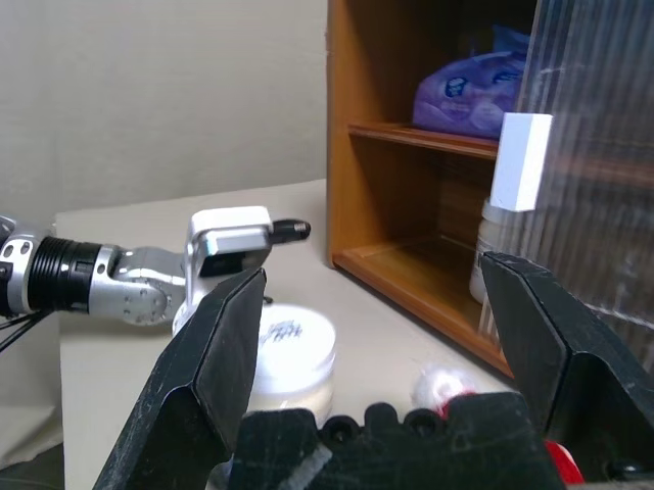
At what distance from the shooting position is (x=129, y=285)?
0.29 m

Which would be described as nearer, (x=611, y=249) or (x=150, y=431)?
(x=150, y=431)

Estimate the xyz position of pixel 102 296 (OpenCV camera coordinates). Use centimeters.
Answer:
(-16.0, 3.8, 28.7)

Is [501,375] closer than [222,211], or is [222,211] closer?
[222,211]

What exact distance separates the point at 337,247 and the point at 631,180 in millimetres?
283

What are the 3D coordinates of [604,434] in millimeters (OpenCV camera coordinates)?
(45, 31, 64)

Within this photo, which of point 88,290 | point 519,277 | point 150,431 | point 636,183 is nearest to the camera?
point 150,431

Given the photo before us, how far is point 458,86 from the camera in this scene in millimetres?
336

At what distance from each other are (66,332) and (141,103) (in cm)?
65.1

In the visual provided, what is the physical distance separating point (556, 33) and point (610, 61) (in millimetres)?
33

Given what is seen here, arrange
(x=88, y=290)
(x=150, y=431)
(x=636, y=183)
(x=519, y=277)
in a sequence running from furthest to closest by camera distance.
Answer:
(x=88, y=290), (x=636, y=183), (x=519, y=277), (x=150, y=431)

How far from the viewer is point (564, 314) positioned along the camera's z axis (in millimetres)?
74

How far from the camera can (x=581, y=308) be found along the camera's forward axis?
75mm

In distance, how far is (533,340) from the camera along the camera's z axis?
7.8 centimetres

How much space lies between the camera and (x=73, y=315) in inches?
12.41

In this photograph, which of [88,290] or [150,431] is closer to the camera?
[150,431]

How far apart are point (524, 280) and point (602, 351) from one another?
0.074ft

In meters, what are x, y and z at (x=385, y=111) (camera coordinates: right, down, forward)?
(0.066, -0.143, 0.433)

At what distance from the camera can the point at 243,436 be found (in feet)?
0.20

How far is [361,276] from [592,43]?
26.2cm

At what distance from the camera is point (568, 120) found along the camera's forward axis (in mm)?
228

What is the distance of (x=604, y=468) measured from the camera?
6.3 centimetres

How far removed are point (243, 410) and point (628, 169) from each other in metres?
0.23
